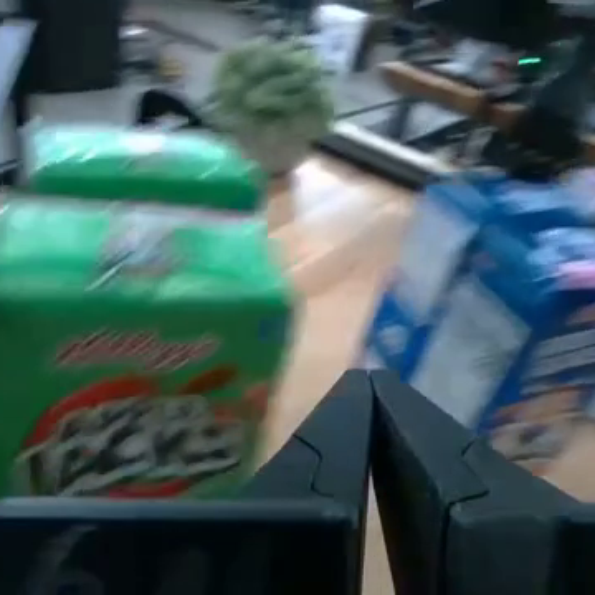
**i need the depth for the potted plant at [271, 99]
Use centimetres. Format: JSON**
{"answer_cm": 56.4}

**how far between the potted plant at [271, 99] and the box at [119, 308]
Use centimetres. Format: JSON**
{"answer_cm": 49.6}

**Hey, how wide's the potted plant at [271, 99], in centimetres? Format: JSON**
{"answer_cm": 13.3}

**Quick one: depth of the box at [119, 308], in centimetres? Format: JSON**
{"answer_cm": 11.7}

